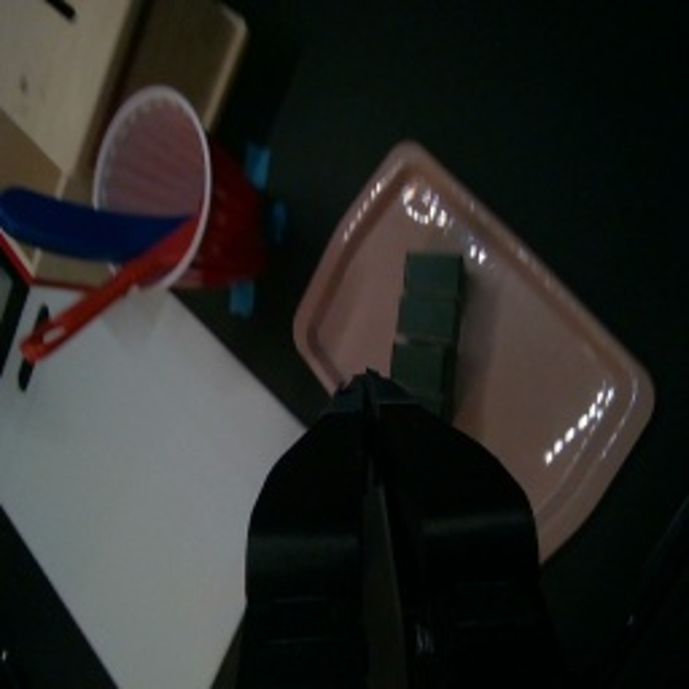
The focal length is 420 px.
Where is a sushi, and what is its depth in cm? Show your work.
Location: (431, 310)
Opposite edges: (399, 318), (458, 318)
Apparent size = 458 - 399 = 59 px
Real size: about 3.6 cm
Distance from the camera = focal length * real size / apparent size = 420 * 3.6 / 59 = 25.6 cm
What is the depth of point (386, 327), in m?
0.292
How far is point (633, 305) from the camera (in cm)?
24.1
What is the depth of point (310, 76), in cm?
31.4
